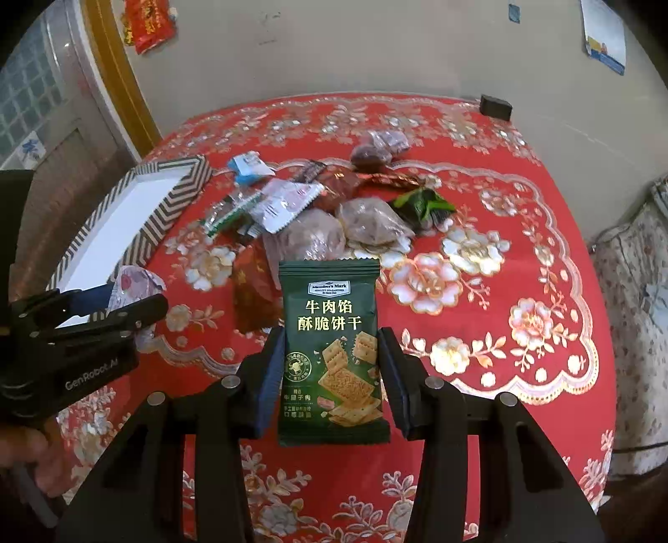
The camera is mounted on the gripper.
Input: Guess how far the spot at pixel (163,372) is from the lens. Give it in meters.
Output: 0.180
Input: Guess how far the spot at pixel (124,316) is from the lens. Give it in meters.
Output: 0.110
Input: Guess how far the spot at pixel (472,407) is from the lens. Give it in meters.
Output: 0.067
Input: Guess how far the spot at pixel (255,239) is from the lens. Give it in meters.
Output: 0.204
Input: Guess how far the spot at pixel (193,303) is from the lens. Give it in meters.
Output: 0.217
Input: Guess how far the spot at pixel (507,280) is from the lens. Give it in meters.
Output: 0.189
